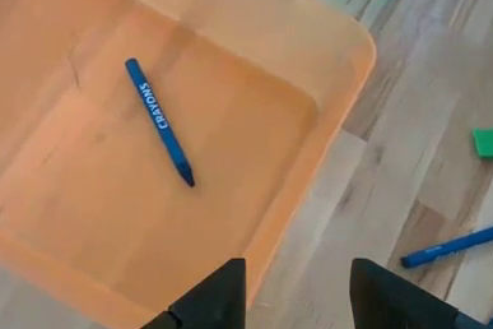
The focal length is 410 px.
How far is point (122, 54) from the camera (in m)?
0.261
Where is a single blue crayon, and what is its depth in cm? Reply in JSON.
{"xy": [159, 123], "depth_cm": 24.7}
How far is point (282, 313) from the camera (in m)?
0.239
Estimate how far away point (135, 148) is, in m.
0.248
